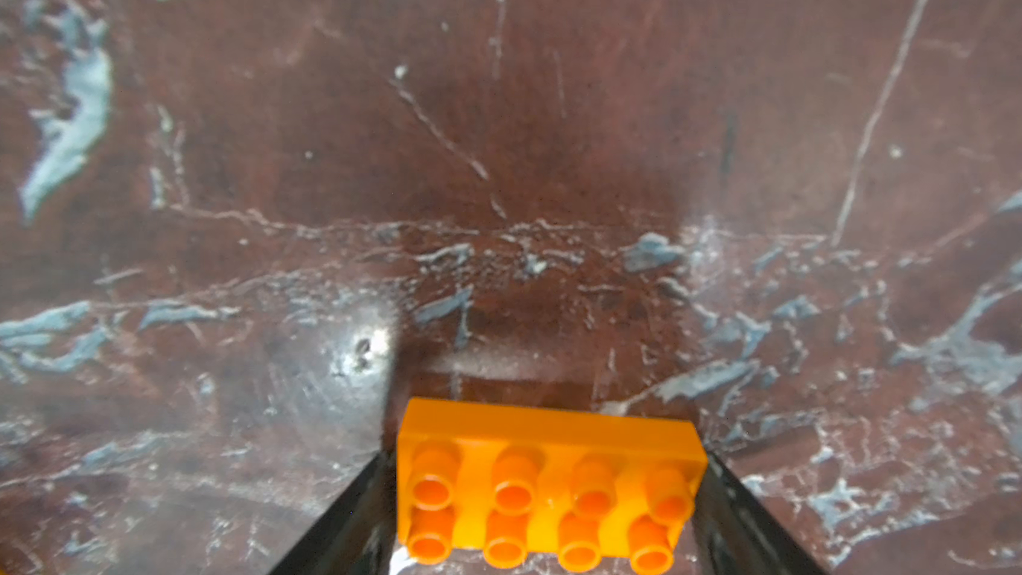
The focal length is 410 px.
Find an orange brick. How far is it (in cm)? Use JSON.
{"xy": [514, 480], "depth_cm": 7.9}
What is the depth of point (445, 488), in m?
0.081
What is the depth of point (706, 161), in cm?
7.1
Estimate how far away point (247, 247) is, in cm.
7.4
